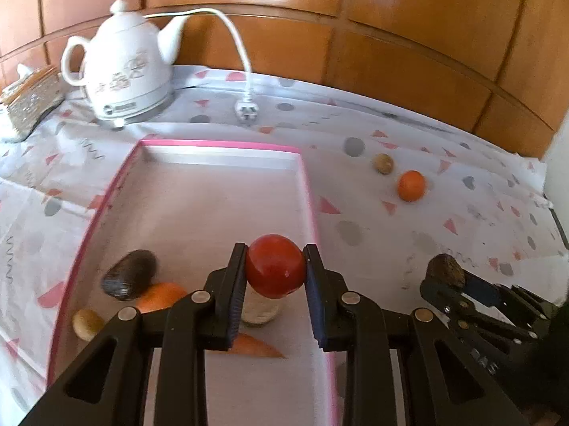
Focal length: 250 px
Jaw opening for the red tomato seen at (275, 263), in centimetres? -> It measures about 2.7 centimetres.
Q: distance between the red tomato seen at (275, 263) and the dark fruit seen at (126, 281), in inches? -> 4.2 inches or so.
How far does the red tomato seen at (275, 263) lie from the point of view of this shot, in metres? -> That's 0.101 metres.
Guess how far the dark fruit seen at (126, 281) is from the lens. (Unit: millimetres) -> Approximately 132 millimetres.
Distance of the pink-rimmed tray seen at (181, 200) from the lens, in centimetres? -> Estimated at 23.0 centimetres.
